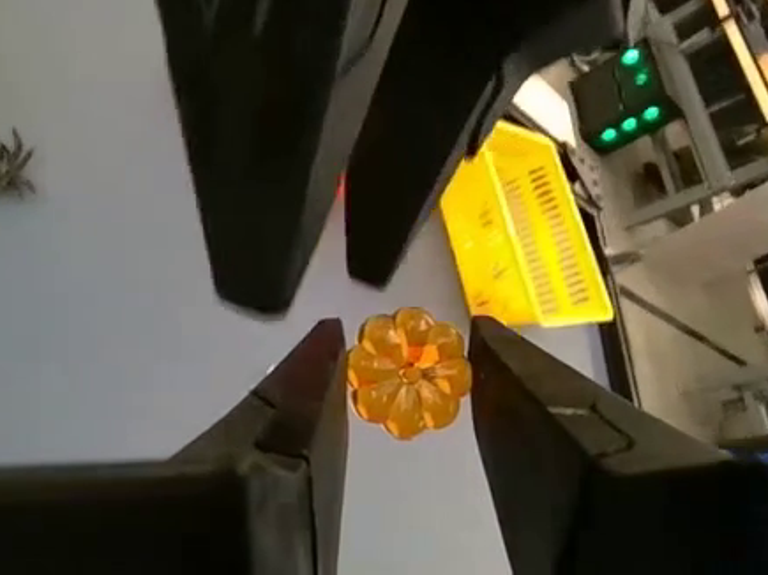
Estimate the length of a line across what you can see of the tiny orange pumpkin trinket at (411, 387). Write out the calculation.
Actual span ≈ 2.0 cm
Opposite edges: (393, 317), (423, 429)
Apparent span = sqrt((423 - 393)^2 + (429 - 317)^2) = 116 px
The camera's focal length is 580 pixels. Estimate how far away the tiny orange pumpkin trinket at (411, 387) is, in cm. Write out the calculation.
Depth = focal length * actual span / apparent span = 580 * 2.0 / 116 = 10.0 cm
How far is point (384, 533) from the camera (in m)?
0.288
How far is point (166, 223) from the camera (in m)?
0.270
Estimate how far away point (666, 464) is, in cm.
5.6
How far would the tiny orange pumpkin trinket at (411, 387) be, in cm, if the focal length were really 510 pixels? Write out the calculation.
Depth = focal length * actual span / apparent span = 510 * 2.0 / 116 = 8.8 cm
